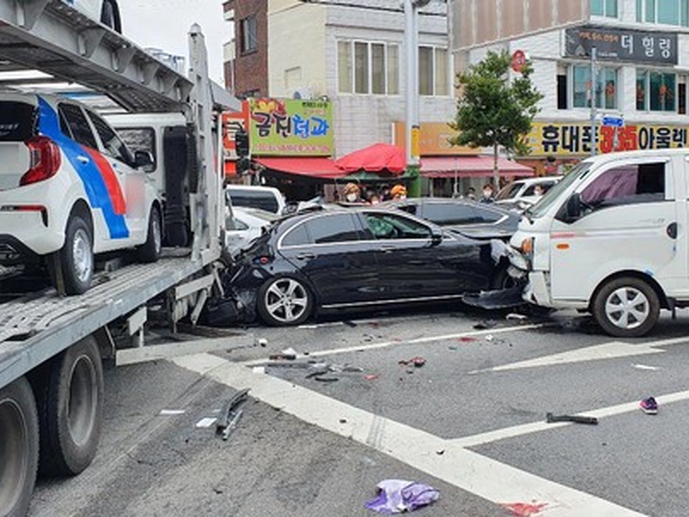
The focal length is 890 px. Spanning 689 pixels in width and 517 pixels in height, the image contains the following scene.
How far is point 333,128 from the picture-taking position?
1116 inches

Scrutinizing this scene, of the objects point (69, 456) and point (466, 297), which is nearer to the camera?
point (69, 456)

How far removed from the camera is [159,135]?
31.0ft

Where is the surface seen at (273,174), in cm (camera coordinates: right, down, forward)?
(-218, -258, 2747)

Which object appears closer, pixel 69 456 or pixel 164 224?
pixel 69 456

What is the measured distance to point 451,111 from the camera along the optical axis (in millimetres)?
30301

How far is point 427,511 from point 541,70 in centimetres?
2892

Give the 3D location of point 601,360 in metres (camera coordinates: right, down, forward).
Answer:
(2.46, 0.98, 8.59)

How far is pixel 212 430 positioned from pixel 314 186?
878 inches

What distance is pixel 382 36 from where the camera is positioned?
29.3 meters

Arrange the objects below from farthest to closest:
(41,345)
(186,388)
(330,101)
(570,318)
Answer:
(330,101) > (570,318) > (186,388) > (41,345)

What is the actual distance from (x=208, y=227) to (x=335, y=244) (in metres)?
2.06

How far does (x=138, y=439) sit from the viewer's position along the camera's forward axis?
6191 mm

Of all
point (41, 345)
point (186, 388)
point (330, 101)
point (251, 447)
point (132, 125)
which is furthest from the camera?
point (330, 101)

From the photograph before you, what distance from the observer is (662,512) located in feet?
15.4

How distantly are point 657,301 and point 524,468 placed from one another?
4.68 metres

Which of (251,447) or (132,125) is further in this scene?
(132,125)

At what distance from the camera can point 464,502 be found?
489cm

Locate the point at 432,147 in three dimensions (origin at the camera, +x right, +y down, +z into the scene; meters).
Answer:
(2.93, -3.70, 29.80)

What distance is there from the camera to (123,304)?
618 cm

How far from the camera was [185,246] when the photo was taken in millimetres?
9690

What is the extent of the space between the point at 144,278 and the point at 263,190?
1164cm

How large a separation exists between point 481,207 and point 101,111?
22.1ft
